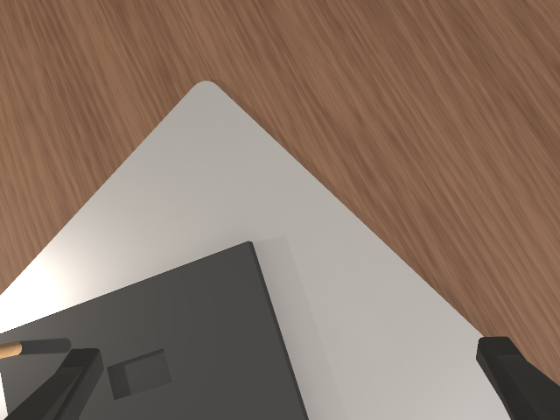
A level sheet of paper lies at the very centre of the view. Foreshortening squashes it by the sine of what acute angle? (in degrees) approx. 74°
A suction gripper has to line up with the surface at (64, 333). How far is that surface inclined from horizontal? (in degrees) approx. 0°
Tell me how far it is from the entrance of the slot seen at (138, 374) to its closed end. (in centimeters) approx. 0.4 centimeters
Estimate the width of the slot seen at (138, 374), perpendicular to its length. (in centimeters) approx. 2.0 centimeters
